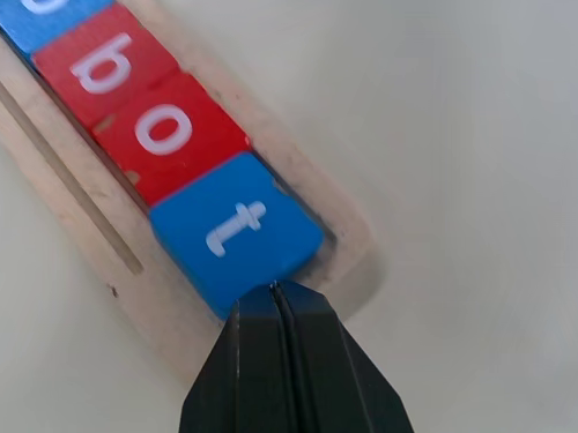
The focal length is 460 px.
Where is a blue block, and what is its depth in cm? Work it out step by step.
Position in the image: (238, 237)
Edge pixels: (183, 271), (283, 193)
Size in pixels = sqrt((283 - 183)^2 + (271 - 193)^2) = 127 px
Real size: about 3.1 cm
Depth = focal length * real size / size in pixels = 460 * 3.1 / 127 = 11.2 cm
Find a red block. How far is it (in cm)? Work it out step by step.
Position in the image: (110, 59)
Edge pixels: (58, 94), (149, 33)
Size in pixels = sqrt((149 - 58)^2 + (94 - 33)^2) = 110 px
Real size: about 3.2 cm
Depth = focal length * real size / size in pixels = 460 * 3.2 / 110 = 13.4 cm
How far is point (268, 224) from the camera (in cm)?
11.0
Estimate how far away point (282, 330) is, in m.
0.075
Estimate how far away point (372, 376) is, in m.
0.068
